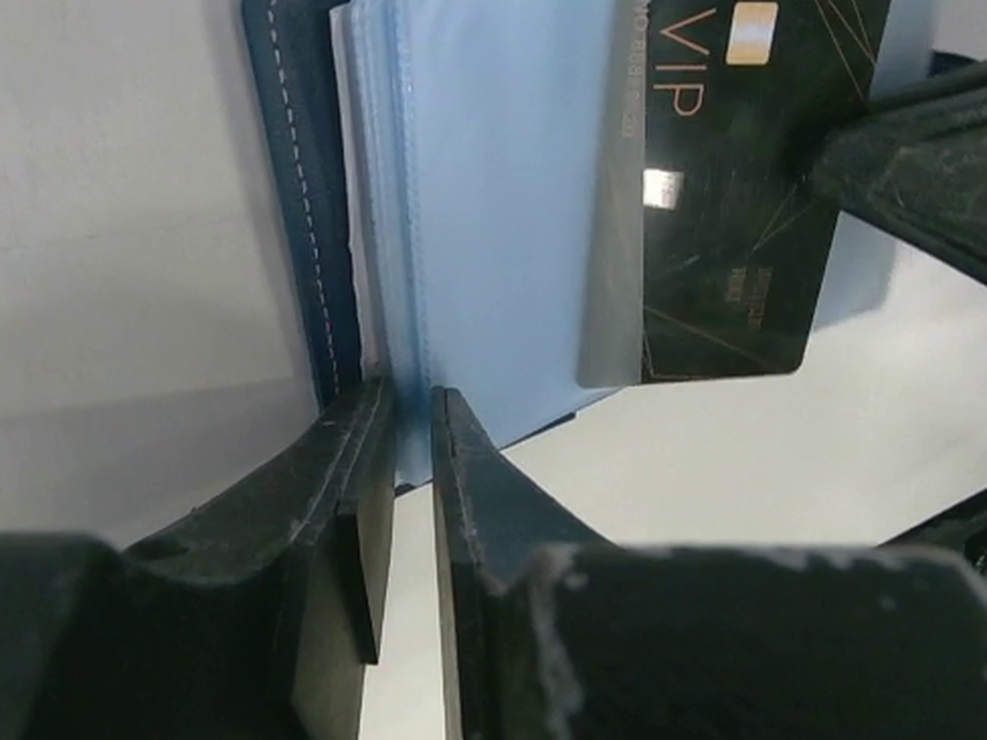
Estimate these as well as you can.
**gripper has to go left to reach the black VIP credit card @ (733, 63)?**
No.

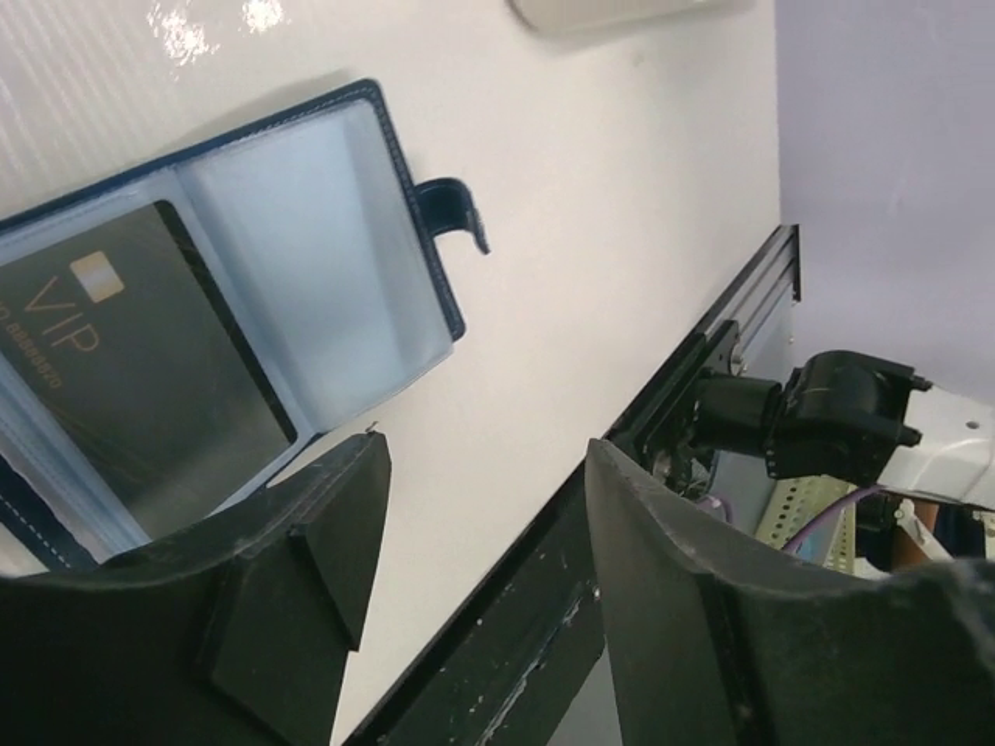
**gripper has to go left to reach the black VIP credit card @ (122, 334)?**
Yes.

